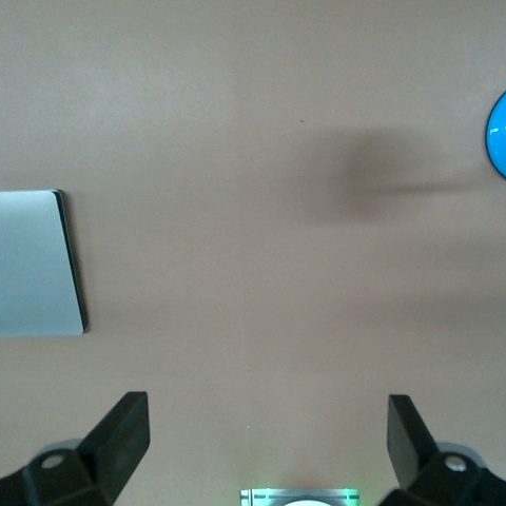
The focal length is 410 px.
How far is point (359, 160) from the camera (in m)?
0.538
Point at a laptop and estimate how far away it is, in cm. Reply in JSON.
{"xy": [18, 287], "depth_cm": 57.5}
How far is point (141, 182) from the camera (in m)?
0.546
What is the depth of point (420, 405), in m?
0.627
